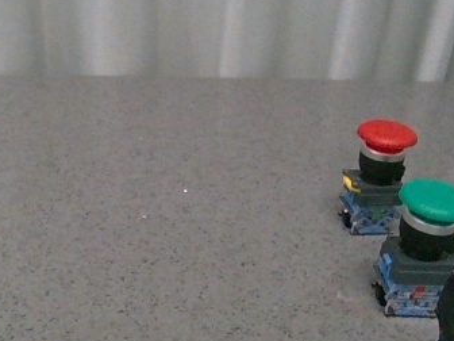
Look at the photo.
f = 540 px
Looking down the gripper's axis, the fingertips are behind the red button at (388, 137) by 9.5 inches.
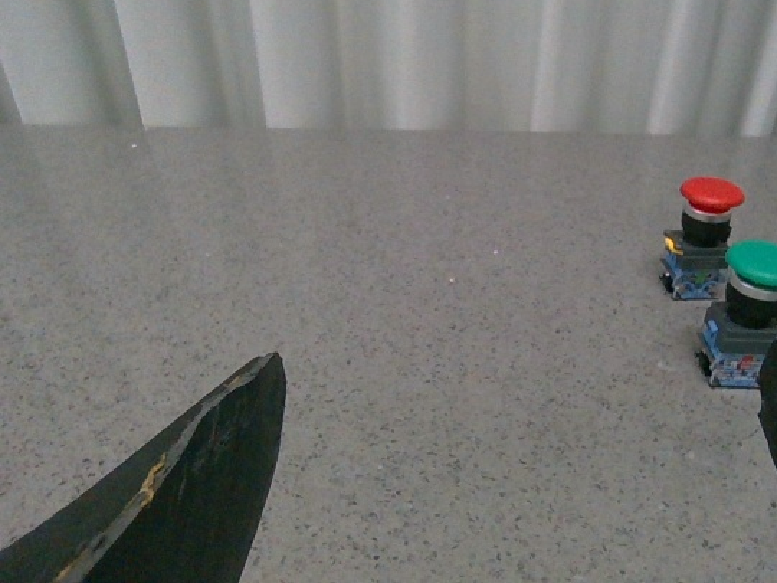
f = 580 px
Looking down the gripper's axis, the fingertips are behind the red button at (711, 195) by 9.4 inches.
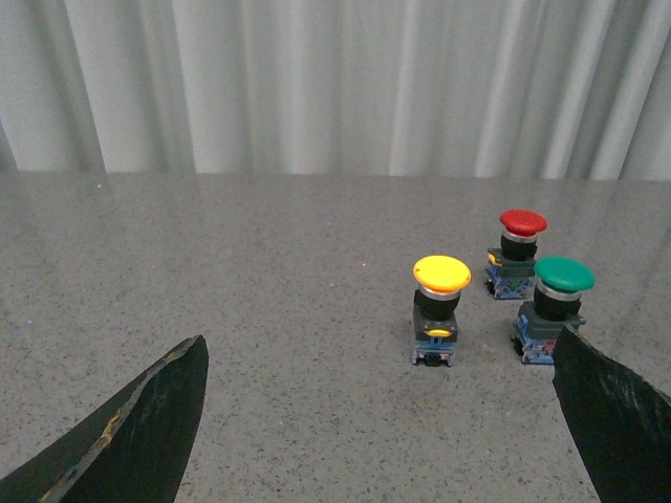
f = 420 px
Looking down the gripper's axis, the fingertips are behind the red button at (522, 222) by 9.5 inches.
